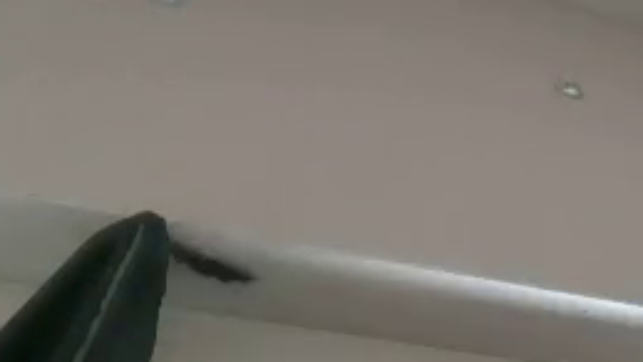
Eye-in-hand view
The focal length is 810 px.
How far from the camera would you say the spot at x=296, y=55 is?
18 cm

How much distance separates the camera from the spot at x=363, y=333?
14 cm

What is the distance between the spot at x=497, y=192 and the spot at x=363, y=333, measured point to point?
4 cm

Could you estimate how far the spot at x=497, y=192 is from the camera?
16 cm

